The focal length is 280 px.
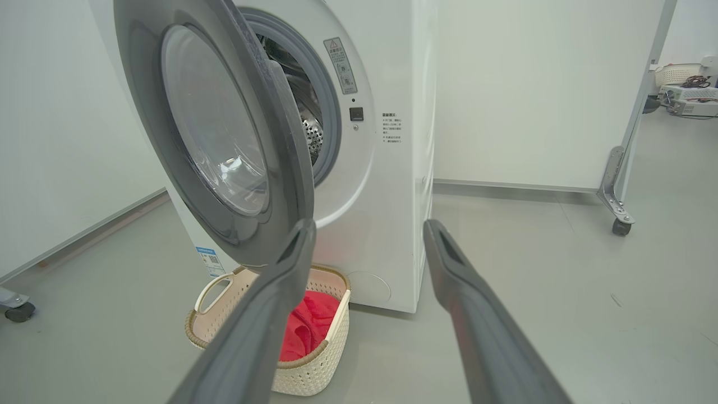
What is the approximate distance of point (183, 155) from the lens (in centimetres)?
58.3

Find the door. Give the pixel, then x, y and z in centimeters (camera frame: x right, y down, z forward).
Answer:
[280, 141], at (-7.8, -8.5, 28.1)

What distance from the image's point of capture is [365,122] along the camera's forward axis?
1.495ft

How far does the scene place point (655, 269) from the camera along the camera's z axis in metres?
0.689

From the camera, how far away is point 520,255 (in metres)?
0.811

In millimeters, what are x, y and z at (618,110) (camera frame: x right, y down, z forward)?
(810, -356, 823)

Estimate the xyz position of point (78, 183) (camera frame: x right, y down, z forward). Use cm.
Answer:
(-103.2, -15.5, 98.8)

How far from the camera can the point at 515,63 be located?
85.6 cm

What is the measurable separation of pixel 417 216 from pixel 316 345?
0.321 m

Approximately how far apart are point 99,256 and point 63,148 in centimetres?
41.3

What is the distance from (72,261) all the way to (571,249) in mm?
1768

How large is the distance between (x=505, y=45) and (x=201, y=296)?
3.573 ft

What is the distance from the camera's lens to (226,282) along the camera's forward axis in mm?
856

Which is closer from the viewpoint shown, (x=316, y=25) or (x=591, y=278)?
(x=316, y=25)

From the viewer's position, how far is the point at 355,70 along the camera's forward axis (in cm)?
41.9

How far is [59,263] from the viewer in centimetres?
104.0

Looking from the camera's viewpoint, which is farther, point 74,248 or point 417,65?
point 74,248

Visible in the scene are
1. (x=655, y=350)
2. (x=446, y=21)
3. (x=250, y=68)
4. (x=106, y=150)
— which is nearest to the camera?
(x=250, y=68)
